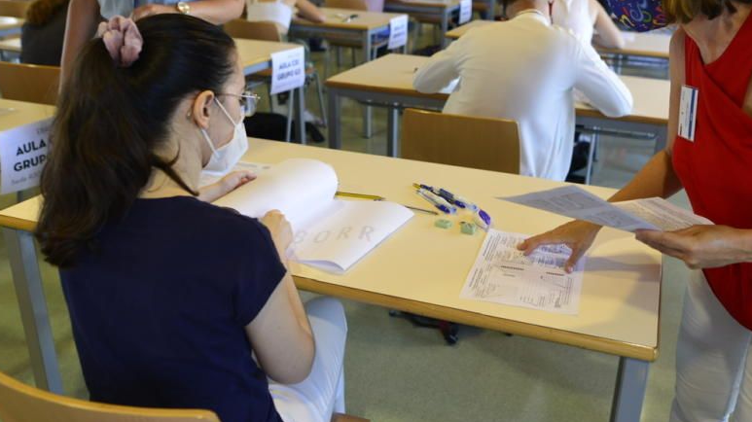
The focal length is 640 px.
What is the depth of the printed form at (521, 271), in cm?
119.3
